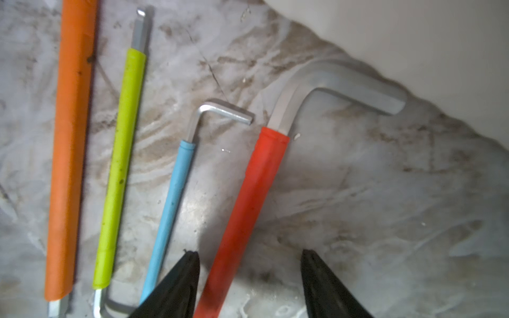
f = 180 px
> Tell me the along-axis distance from the gripper's tips to the red hex key at x=264, y=170.
0.7 cm
> My hand camera: how far up or down to the red hex key at x=264, y=170 from my aim?
up by 4.7 cm
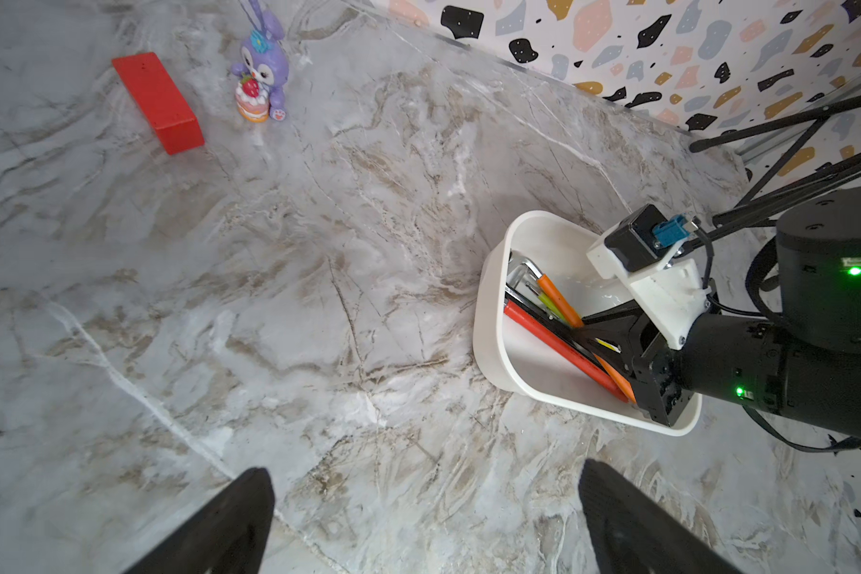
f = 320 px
> Tell me the along-axis distance from the gripper's tips to the red block at x=158, y=104.
20.5 cm
> My hand camera: how far up or down to the red block at x=158, y=104 from my aim?
up by 10.1 cm
